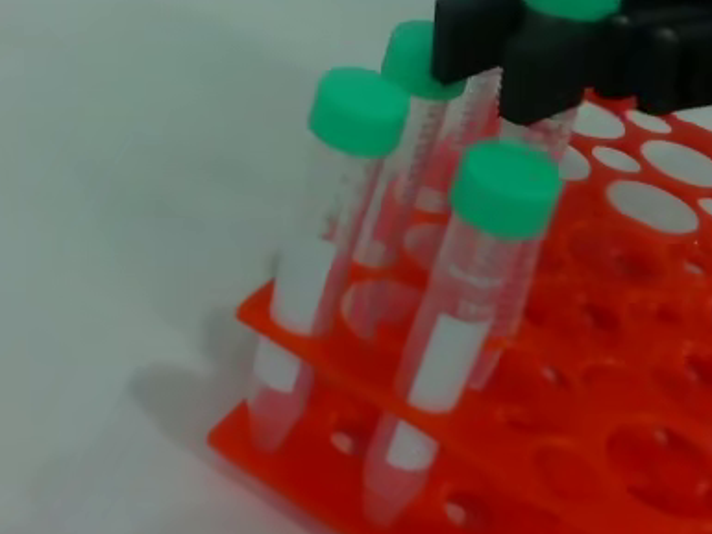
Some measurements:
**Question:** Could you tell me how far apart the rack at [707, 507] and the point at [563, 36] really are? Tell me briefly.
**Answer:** Close to 11.7 cm.

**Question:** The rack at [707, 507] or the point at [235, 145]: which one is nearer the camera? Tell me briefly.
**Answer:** Going with the rack at [707, 507].

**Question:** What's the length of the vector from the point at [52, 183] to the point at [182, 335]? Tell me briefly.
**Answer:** The distance is about 8.2 cm.

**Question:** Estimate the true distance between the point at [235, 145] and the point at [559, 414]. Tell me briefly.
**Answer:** ~18.7 cm

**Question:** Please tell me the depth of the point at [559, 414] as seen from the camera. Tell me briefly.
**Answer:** It's about 28.6 cm away.

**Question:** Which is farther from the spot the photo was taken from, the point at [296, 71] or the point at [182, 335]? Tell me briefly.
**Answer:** I think the point at [296, 71].

